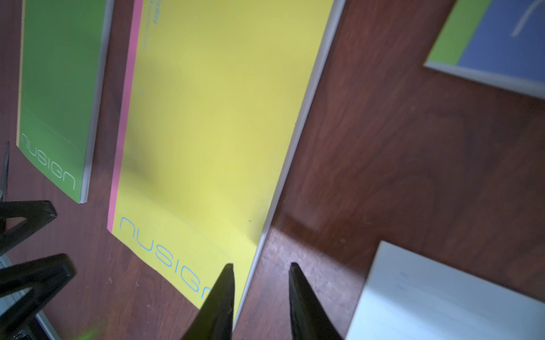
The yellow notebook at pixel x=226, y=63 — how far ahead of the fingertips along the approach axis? 68 millimeters
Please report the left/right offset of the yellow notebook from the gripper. left 26 millimeters
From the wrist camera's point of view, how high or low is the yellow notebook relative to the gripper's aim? up 90 millimeters
